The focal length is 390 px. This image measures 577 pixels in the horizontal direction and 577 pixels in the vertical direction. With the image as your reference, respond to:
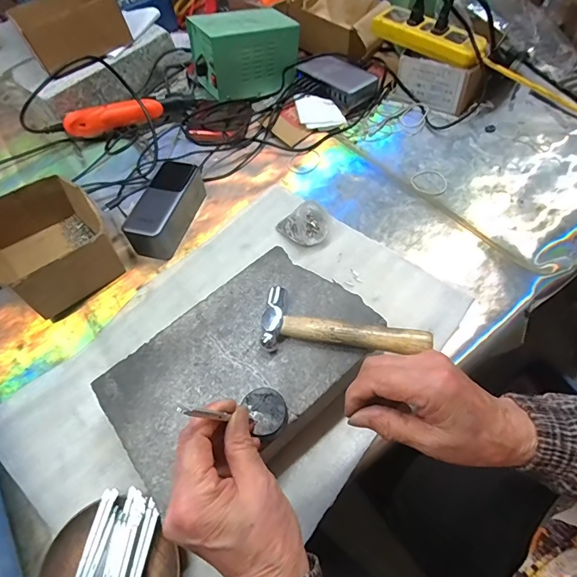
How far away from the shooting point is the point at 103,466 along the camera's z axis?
378 mm

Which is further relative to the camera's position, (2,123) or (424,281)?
(2,123)

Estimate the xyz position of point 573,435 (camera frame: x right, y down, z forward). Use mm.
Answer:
(191, 98, 263)

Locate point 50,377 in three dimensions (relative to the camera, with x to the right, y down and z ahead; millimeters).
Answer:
(-255, 95, 423)

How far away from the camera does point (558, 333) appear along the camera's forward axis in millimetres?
923

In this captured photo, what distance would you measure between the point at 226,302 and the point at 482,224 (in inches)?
13.49

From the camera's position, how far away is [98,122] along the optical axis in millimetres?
628

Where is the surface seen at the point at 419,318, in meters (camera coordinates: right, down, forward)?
(0.145, 0.033, 0.434)

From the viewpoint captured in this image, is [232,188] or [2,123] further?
[2,123]

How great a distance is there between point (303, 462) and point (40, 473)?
0.248 m

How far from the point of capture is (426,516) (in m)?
0.445

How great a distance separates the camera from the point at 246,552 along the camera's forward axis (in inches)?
8.65

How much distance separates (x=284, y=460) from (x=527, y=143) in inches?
22.12

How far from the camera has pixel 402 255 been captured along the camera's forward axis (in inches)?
18.82

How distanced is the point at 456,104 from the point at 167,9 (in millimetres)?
599

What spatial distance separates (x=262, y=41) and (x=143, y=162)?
26.8cm

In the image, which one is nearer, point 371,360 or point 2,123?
point 371,360

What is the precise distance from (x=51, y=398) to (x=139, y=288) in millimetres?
150

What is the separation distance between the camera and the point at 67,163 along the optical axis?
0.635 m

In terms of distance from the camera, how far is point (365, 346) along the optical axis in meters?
0.349

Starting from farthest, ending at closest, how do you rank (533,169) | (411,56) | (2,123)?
(2,123) > (411,56) > (533,169)

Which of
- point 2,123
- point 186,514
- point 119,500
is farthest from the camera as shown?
point 2,123

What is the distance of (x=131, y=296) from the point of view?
0.479 metres
